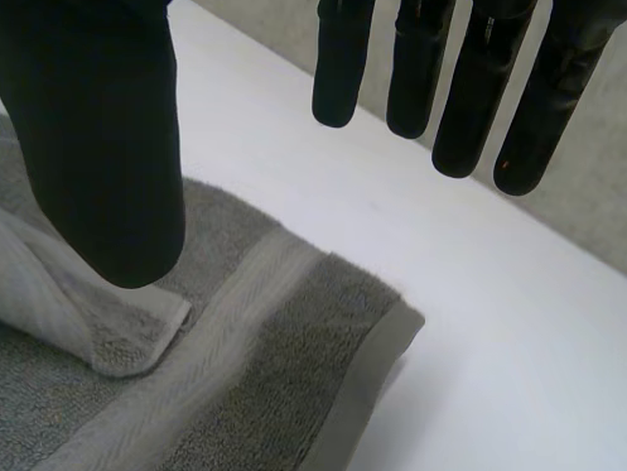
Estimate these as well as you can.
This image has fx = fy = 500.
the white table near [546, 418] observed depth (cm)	37.3
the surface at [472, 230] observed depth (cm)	56.0
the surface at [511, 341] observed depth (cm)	43.0
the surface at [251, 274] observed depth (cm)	27.4
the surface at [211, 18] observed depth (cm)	82.5
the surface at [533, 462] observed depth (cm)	33.8
